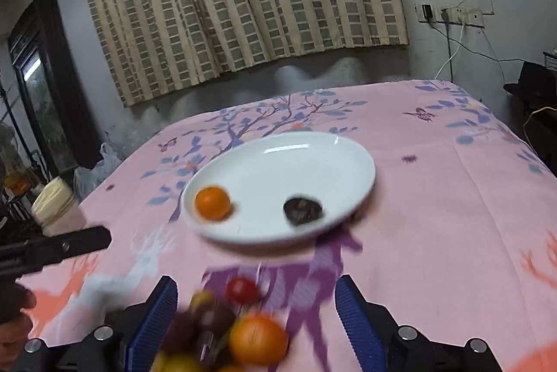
If the robot picked up the jar at <56, 211>, would it need to carry it left or right to reach the white plate at <329, 168>? Answer: right
In the image, to move the white plate at <329, 168> to the pink cloth at <468, 239>, is the direction down or up? Answer: down
Which direction, right or left, gets the red tomato at <242, 290> over to the white plate at <329, 168>? Answer: right
To be at the red tomato at <242, 290>, must the jar at <56, 211> go farther from the camera or closer to it? Answer: closer
In this gripper camera view, is the red tomato at <242, 290> too wide to fit between fingers that open to 60mm? Reply YES or NO. Answer: NO
As the camera sees it, how much left or right, up or down, and forward or back does the dark fruit at <299, 209> need to travel to get to the red tomato at <242, 290>? (Unit: mm) Answer: left by 58 / down by 69 / back by 57
